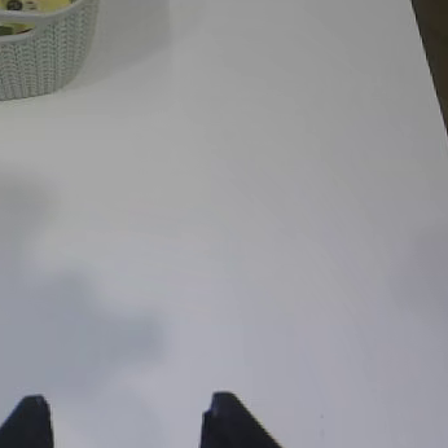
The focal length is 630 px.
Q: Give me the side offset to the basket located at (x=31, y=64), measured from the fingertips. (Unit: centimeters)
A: 5 left
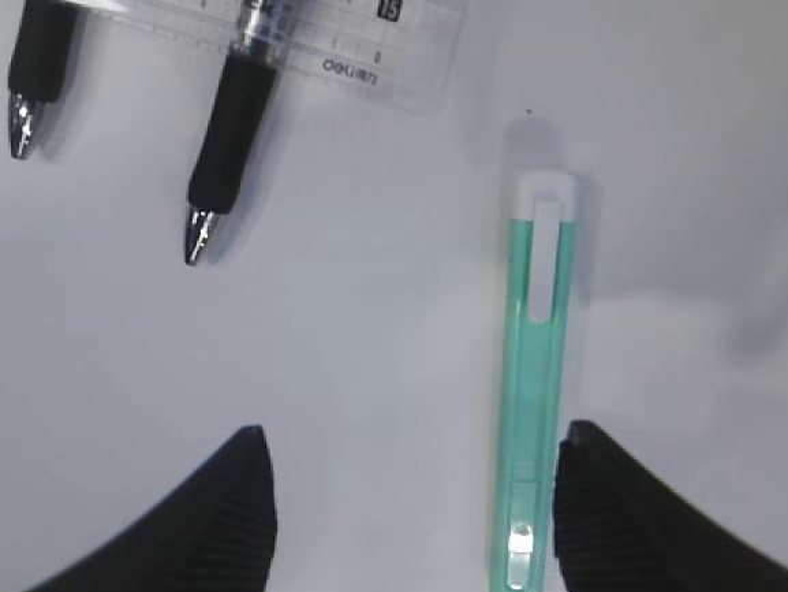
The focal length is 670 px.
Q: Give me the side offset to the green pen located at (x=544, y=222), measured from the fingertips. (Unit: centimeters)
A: 3 right
